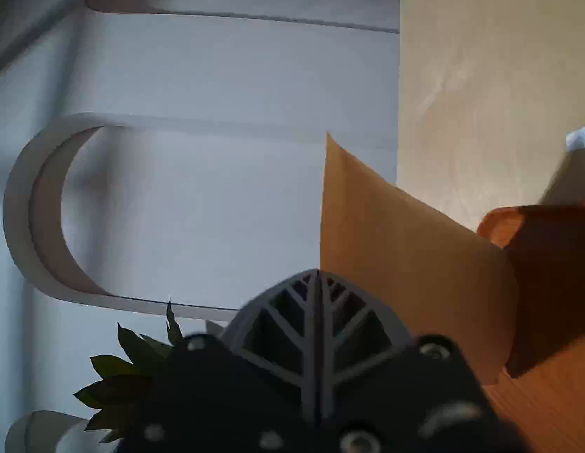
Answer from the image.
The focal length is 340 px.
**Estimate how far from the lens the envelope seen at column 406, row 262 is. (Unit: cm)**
14.3 centimetres.

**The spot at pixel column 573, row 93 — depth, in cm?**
15.9 centimetres.

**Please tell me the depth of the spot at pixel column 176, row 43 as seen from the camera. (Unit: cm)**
141.6 centimetres.

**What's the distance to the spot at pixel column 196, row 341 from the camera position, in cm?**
8.2 centimetres.

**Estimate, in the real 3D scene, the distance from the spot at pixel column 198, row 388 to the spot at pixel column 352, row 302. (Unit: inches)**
1.9 inches.

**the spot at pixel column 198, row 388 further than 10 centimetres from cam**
No.

